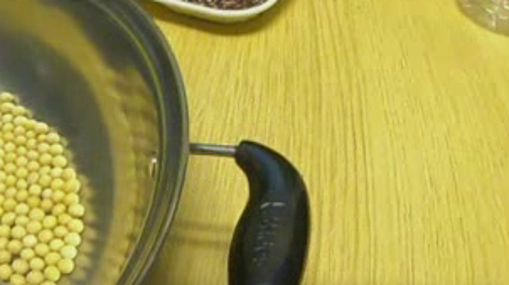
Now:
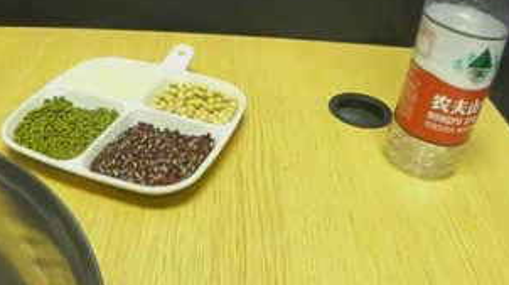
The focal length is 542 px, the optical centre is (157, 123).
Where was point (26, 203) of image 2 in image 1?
[107, 17]
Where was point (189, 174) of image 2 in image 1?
[262, 2]
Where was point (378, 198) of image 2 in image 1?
[453, 44]
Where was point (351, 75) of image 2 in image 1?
out of view
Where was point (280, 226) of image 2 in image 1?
[355, 62]
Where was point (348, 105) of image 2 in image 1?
out of view
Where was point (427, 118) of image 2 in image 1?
out of view
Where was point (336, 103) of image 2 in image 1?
out of view
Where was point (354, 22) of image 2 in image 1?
out of view
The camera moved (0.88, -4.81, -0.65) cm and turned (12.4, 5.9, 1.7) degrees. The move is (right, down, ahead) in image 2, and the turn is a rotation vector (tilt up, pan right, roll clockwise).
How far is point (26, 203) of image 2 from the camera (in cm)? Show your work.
Match in image 1: (107, 17)
Lens distortion: too large to triangulate
Estimated depth ≈ 24.6 cm
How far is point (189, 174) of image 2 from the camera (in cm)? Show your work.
Match in image 1: (262, 2)
Lens distortion: too large to triangulate
Estimated depth ≈ 34.9 cm
